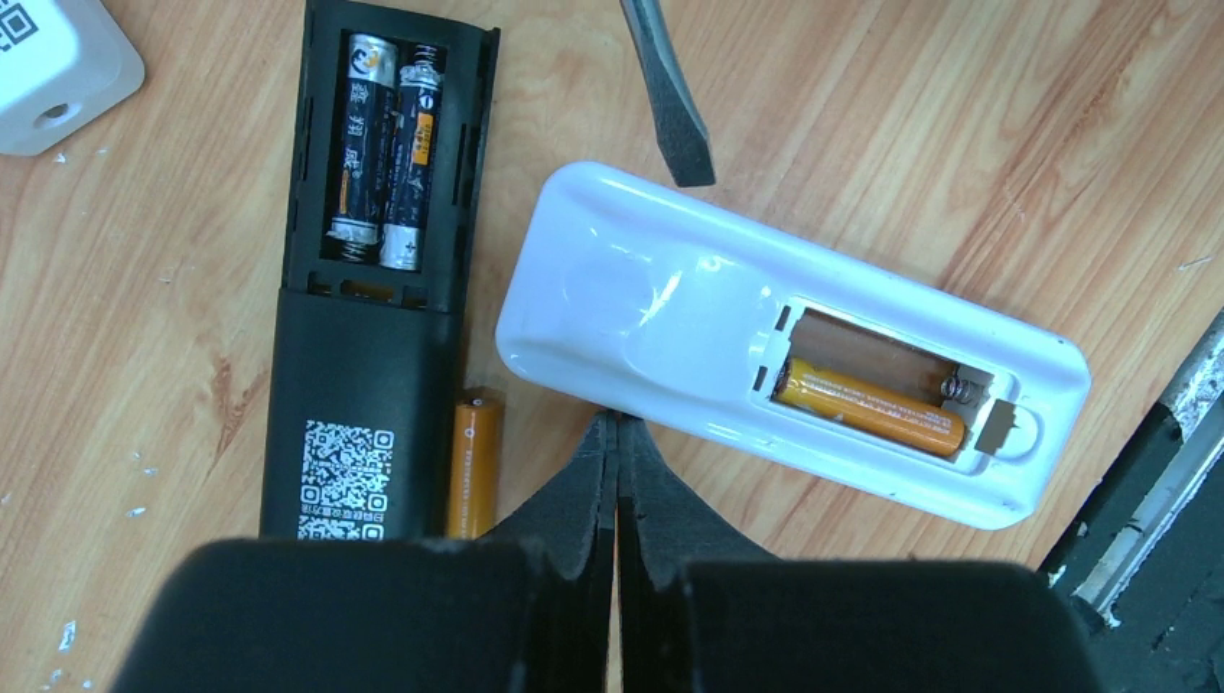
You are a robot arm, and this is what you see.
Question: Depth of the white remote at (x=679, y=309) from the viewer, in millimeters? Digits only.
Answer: 129

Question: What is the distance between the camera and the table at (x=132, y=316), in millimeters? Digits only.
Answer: 142

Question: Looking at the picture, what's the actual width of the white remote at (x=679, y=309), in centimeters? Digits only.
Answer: 5

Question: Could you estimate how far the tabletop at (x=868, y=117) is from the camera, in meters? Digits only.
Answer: 0.14

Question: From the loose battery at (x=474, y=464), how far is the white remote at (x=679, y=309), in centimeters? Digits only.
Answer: 6

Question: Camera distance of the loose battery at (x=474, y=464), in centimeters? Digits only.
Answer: 14

